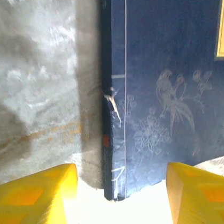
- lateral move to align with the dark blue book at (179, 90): 1.4 inches right
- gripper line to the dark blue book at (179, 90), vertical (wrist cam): 0.7 inches up
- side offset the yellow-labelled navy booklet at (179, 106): 1.5 inches right
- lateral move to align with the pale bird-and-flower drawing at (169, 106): 1.2 inches right
